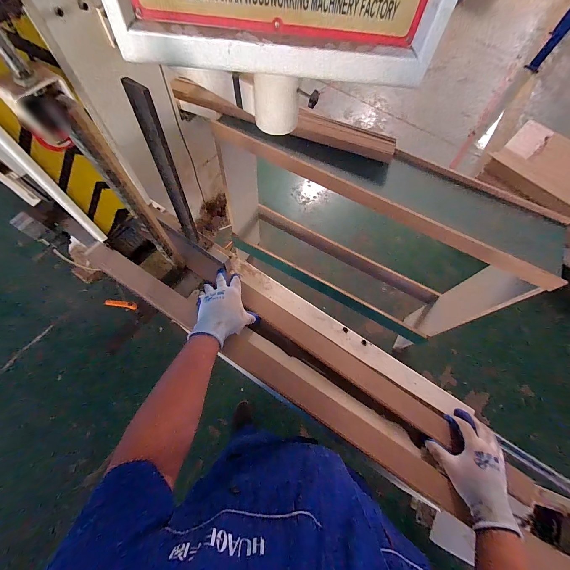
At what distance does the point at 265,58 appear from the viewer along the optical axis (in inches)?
14.58

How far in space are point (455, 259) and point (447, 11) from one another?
4.363ft

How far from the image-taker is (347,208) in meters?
1.883

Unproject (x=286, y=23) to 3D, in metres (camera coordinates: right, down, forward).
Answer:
(0.002, -0.352, 0.354)

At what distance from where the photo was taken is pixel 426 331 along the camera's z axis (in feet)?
4.538

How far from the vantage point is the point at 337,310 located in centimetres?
163.2

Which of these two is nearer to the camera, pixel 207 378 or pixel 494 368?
pixel 207 378

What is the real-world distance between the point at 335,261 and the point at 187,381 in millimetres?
1345

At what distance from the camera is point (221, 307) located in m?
0.501

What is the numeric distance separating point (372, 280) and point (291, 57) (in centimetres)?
132.1

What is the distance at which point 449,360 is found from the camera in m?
1.604

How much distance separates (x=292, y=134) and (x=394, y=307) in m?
1.071

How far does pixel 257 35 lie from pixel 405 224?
149.3 centimetres

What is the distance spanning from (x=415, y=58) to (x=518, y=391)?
174.0 centimetres

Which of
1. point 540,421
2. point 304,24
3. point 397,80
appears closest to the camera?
point 304,24

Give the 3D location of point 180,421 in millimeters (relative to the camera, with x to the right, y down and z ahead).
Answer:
(-161, 212, 408)

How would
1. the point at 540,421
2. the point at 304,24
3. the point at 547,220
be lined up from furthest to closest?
the point at 540,421 > the point at 547,220 > the point at 304,24

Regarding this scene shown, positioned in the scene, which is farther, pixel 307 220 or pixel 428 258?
pixel 307 220

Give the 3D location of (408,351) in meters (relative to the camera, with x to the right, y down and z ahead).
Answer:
(0.809, 0.435, 1.718)

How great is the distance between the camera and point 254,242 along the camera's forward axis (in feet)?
5.179

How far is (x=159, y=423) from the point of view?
15.20 inches

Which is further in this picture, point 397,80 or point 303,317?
point 303,317

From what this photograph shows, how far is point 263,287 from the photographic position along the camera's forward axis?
2.070 ft
